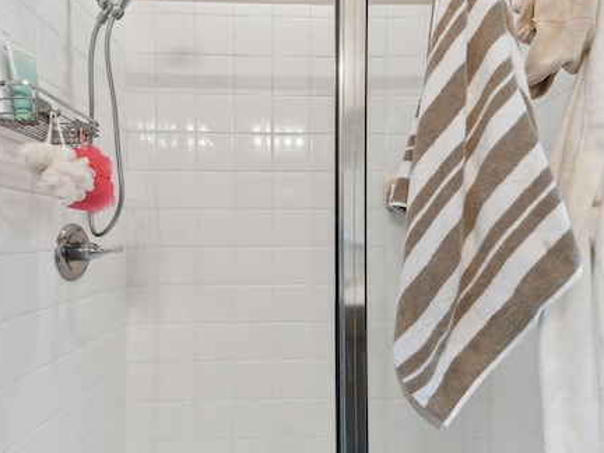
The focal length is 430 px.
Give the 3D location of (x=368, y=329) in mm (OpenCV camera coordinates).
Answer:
(113, 175, 723)

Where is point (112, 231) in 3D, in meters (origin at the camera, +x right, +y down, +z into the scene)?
(-0.54, 0.02, 1.23)

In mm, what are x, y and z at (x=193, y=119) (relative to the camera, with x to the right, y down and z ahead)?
(-324, -318, 1312)

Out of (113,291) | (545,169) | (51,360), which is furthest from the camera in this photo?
(113,291)

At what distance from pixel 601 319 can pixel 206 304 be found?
100 cm

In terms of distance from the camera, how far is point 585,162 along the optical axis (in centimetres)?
62

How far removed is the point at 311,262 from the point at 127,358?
2.05ft

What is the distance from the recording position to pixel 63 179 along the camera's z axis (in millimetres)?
770

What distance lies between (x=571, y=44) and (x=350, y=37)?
327mm

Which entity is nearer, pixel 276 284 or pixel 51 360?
pixel 51 360

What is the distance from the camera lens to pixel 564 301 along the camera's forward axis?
2.02ft

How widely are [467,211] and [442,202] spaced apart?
0.13 ft

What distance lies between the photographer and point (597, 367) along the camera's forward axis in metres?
0.61

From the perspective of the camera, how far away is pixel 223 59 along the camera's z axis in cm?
132

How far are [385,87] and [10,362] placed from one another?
84cm

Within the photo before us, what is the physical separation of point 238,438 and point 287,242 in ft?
2.00

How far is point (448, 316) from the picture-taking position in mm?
591

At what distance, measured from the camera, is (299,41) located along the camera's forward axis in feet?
4.38

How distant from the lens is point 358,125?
0.73 m

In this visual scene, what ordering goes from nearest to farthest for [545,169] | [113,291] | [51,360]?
[545,169]
[51,360]
[113,291]

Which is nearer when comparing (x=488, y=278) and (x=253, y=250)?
(x=488, y=278)

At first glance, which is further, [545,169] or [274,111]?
[274,111]

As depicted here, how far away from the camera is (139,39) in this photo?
1315mm
